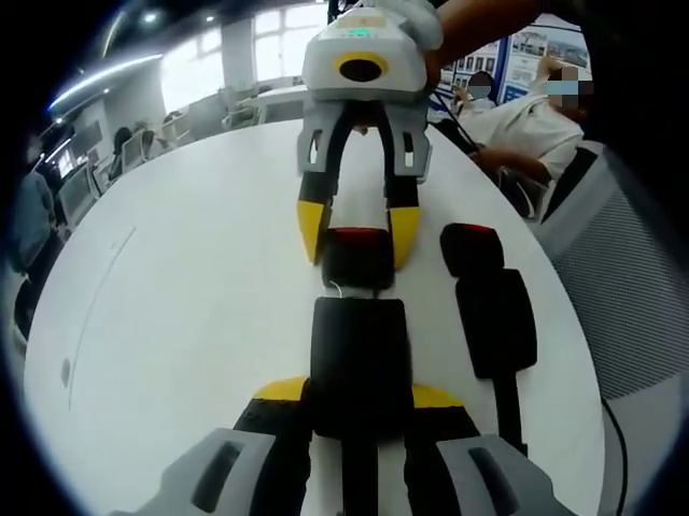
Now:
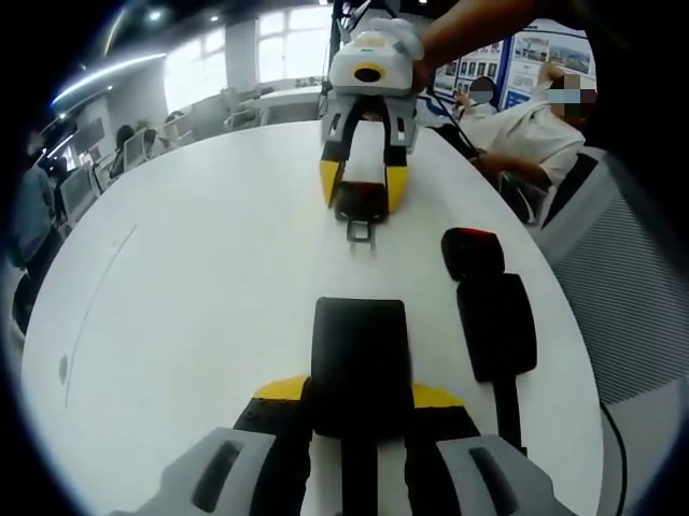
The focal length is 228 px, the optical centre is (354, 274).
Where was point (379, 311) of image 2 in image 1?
[378, 310]
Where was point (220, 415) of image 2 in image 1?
[220, 416]
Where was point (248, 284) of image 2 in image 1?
[246, 284]
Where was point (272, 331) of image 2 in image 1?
[271, 331]
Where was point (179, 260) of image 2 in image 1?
[178, 262]
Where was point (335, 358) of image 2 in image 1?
[333, 358]
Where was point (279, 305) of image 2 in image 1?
[278, 305]
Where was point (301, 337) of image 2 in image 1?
[300, 336]
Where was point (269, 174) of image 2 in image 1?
[267, 173]
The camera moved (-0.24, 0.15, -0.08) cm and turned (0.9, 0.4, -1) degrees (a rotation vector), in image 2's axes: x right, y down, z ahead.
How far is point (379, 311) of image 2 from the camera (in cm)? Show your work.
Match in image 1: (378, 310)
Lens distortion: small
Without the rotation = (378, 310) rotated by (-0.9, -0.4, 1) degrees = (376, 314)
Disparity in x = 376 - 379 = -3 px, too small to triangulate
Depth ≈ 11.5 cm
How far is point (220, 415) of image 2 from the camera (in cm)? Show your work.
Match in image 1: (220, 416)
Lens distortion: too large to triangulate
Depth ≈ 10.2 cm
